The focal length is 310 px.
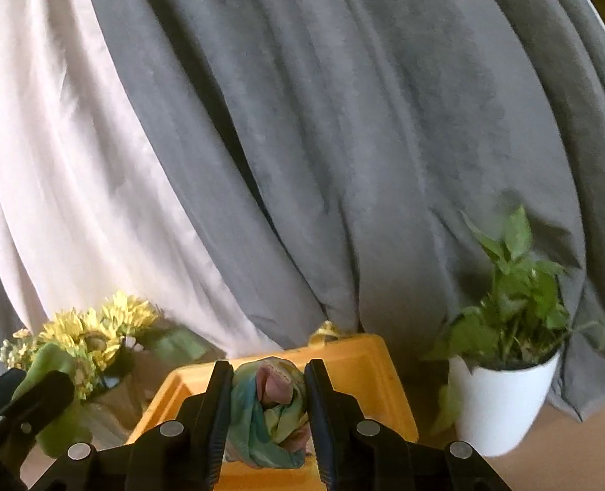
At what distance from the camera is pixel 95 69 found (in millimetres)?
392

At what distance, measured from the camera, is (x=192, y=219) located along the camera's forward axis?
485 millimetres

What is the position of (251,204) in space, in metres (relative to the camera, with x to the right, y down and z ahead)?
(-0.061, -0.051, 0.376)

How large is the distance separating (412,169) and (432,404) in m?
0.330

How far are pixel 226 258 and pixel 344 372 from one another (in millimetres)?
222

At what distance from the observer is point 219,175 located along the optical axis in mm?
364

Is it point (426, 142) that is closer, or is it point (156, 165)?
point (426, 142)

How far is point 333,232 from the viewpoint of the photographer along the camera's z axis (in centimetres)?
40.8

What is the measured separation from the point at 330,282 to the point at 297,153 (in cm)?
17.7

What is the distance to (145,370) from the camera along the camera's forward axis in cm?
40.2

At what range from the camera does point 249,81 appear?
0.337 meters

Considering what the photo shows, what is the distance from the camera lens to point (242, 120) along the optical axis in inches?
13.99

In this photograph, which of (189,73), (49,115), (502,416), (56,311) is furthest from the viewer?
(56,311)

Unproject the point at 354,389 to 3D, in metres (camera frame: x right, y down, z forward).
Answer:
(0.073, 0.188, 0.381)

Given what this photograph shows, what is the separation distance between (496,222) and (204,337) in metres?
0.445

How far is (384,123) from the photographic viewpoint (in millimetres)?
306

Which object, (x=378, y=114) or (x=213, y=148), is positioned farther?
(x=213, y=148)

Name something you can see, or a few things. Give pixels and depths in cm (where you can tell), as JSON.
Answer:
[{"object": "brown desk", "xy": [568, 485]}, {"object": "potted plant", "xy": [502, 343], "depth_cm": 26.8}]
